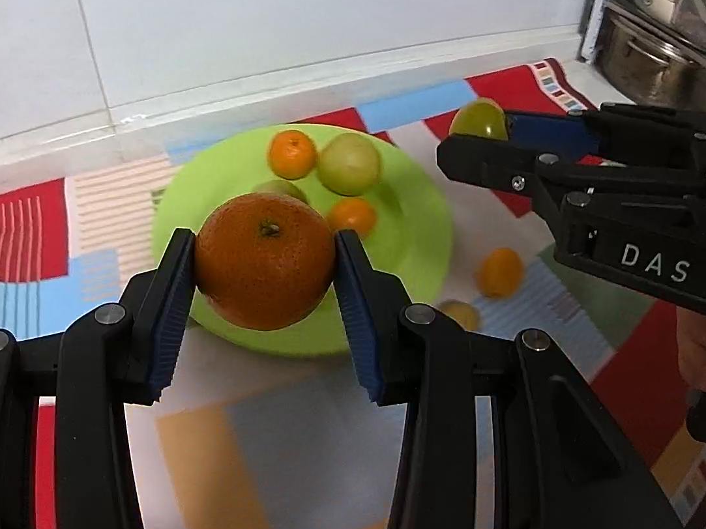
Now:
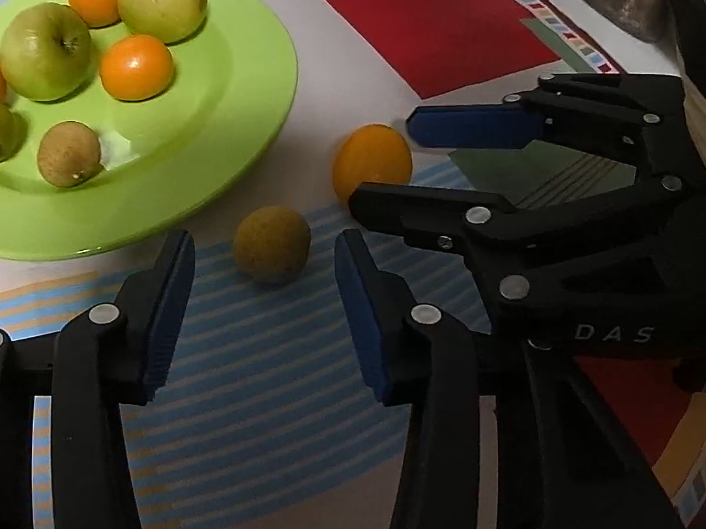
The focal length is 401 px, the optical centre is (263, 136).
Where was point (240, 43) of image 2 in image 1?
[406, 194]
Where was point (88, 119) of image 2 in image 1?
hidden
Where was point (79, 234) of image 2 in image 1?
hidden
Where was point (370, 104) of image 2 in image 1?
[488, 227]
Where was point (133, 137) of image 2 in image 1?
hidden
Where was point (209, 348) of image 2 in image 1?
hidden
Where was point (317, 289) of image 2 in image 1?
hidden
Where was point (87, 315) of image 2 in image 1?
on the gripper
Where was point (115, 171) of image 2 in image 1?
hidden
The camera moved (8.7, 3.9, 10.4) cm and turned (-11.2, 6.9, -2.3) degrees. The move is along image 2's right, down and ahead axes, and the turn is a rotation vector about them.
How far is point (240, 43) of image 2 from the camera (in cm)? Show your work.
Same point in image 1: (406, 194)
Lens distortion: too large to triangulate
Estimated depth ≈ 21.0 cm
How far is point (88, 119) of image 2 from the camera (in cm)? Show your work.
Same point in image 1: hidden, so can't triangulate
Estimated depth ≈ 17.9 cm
